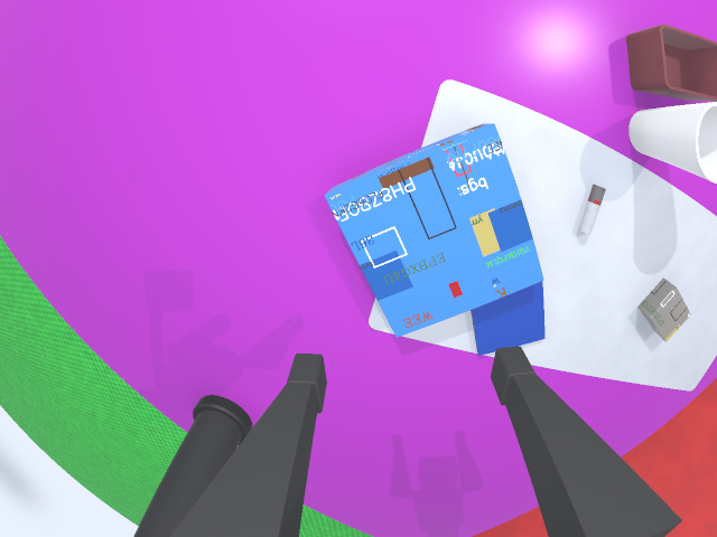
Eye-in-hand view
Q1. Of the battery @ column 592, row 209 and the point at column 15, row 179, is the latter farther from the camera? Return JSON.
A1. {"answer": true}

Q2. What depth would a depth sensor at the camera report for the cup @ column 680, row 138? In m, please. Return JSON.
A2. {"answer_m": 0.181}

Q3. What's the distance from my viewpoint to the bin @ column 682, row 63? In m, please. Return JSON.
A3. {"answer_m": 0.215}

